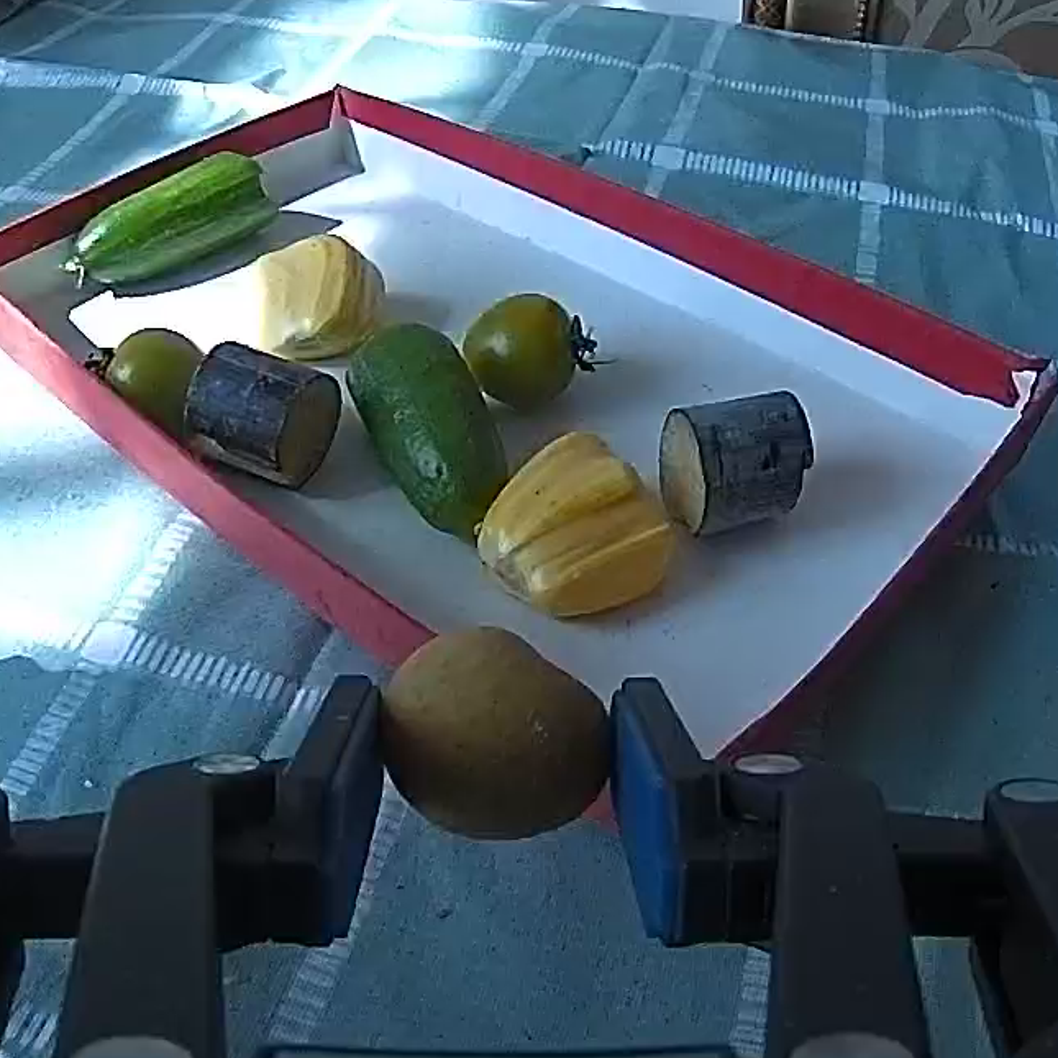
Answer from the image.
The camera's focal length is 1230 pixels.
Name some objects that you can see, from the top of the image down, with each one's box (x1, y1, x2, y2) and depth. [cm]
1. green cucumber: [69, 151, 276, 287]; 44.2 cm
2. yellow fruit piece: [251, 233, 384, 363]; 39.0 cm
3. green tomato: [461, 294, 595, 412]; 36.7 cm
4. green cucumber: [346, 323, 508, 538]; 33.9 cm
5. green tomato: [102, 328, 202, 435]; 35.3 cm
6. dark purple cylindrical vegetable: [184, 341, 341, 489]; 33.7 cm
7. dark purple cylindrical vegetable: [658, 390, 814, 536]; 31.7 cm
8. yellow fruit piece: [477, 431, 674, 617]; 31.0 cm

